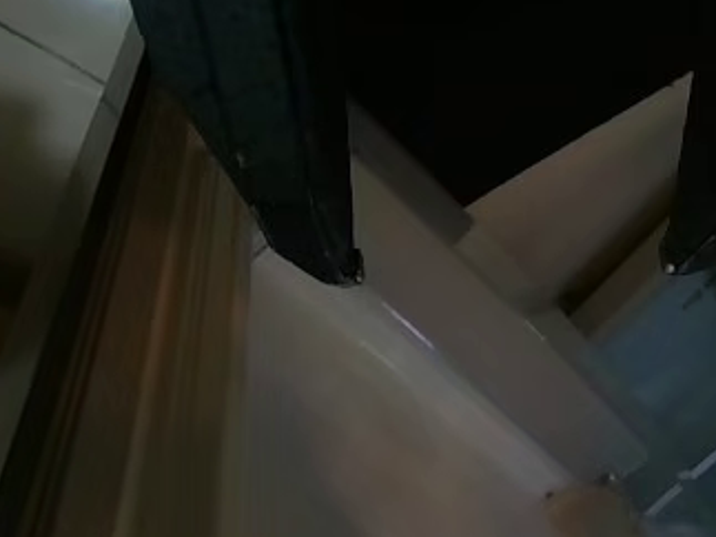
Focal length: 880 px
[INFO] depth at point [21, 67]: 855 millimetres
[INFO] depth at point [262, 43]: 75 millimetres
[INFO] depth at point [300, 254]: 102 millimetres
[INFO] depth at point [129, 371]: 326 millimetres
